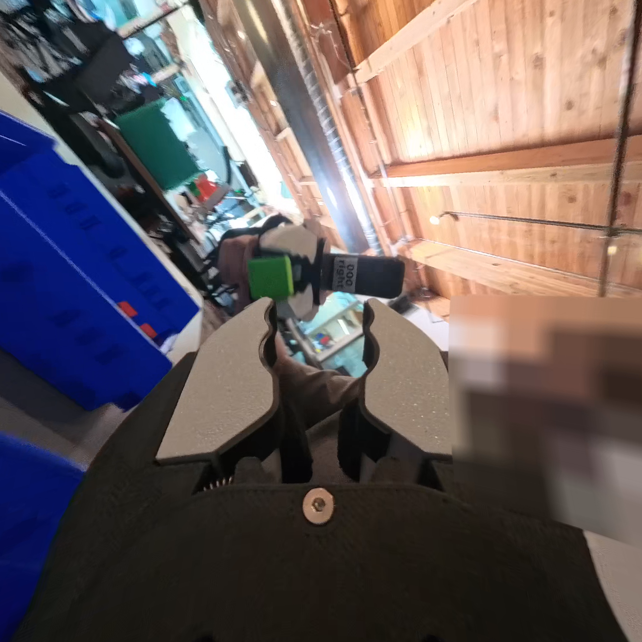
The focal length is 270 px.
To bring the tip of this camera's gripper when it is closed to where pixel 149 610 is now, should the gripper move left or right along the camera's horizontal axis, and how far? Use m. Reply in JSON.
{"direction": "left", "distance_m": 0.024}

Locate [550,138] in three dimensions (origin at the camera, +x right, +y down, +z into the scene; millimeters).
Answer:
(1849, -1467, 2167)

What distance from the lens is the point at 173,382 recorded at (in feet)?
0.264

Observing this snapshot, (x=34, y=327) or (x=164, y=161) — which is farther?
(x=164, y=161)

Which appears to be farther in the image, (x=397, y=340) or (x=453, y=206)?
(x=453, y=206)

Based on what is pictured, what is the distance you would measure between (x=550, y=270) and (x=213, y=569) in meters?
3.733

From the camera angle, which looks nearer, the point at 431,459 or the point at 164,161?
the point at 431,459

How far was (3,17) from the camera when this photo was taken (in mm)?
3078

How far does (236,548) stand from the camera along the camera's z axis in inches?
1.74

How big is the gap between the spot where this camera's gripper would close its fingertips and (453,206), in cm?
402.7

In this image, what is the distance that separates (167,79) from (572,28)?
228.65 inches

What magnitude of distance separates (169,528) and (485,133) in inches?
139.09

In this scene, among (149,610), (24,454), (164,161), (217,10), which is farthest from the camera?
(217,10)

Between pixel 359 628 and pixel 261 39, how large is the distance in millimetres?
4894

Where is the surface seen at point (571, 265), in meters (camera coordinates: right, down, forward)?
(2.429, -0.536, 2.607)

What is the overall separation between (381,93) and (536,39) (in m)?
1.926

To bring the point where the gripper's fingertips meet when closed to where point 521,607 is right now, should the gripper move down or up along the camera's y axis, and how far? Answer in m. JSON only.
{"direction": "down", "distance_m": 0.051}

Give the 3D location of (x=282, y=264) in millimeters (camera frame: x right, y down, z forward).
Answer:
(-24, -36, 169)

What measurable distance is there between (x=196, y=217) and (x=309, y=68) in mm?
2713

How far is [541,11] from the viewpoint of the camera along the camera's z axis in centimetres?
180.5

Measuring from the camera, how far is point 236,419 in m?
0.069

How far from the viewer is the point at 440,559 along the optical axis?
0.141ft

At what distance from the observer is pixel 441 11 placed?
78.06 inches

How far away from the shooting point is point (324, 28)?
3180 mm

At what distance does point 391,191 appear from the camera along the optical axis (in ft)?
13.104

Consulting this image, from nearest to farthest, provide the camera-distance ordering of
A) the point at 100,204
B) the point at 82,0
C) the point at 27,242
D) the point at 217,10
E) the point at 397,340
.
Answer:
1. the point at 397,340
2. the point at 27,242
3. the point at 100,204
4. the point at 82,0
5. the point at 217,10

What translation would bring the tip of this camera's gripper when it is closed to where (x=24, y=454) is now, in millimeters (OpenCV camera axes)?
(-129, 68, -26)
